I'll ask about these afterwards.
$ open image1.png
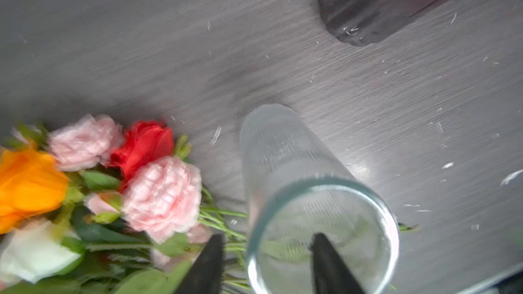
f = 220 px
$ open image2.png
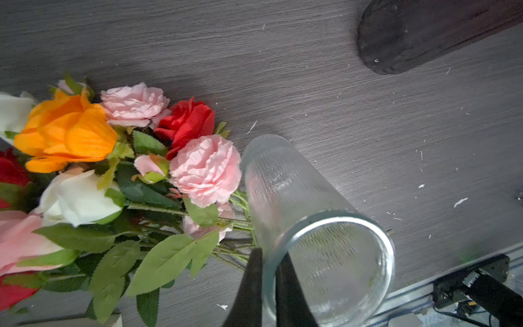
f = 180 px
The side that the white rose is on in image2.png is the left.
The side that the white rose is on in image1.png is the left.
